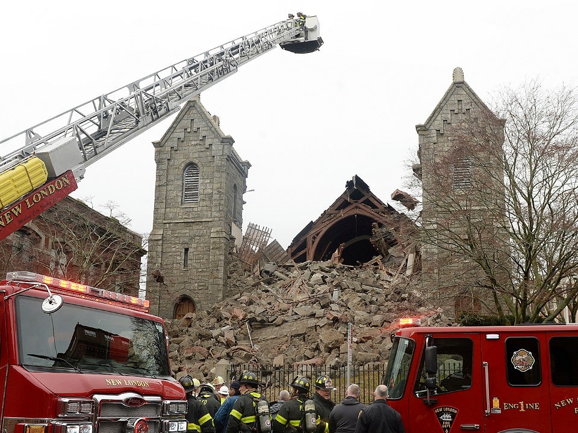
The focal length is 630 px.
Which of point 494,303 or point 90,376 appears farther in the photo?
point 494,303

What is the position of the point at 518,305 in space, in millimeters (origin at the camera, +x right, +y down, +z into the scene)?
(6651, 2572, 18023)

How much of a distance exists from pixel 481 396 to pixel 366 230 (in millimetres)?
36777

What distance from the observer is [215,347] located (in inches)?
1051

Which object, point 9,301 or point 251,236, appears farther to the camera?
point 251,236

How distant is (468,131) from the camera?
1844 centimetres

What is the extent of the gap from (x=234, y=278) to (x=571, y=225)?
24168 mm

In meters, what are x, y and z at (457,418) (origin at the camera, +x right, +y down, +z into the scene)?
(2.16, 2.59, 8.00)

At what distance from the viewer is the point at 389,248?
130 feet

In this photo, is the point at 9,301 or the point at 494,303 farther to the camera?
the point at 494,303

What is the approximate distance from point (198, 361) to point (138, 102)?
13.1 m

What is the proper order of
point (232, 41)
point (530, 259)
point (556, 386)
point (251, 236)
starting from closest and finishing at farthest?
point (556, 386)
point (530, 259)
point (232, 41)
point (251, 236)

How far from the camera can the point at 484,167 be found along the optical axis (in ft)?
57.9

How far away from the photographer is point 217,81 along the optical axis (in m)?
19.8

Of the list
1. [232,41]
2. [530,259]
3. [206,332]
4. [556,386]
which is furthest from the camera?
[206,332]

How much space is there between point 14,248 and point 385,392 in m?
18.9

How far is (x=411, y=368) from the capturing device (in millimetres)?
8274

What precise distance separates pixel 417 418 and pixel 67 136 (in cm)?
949

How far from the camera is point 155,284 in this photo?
3600cm

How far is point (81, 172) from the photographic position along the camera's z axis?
13.5 meters

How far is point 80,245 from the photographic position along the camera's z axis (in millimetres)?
24255

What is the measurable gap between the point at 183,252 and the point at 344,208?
10.9 m

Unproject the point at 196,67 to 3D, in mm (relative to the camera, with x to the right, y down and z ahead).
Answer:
(-2730, -4408, 18702)
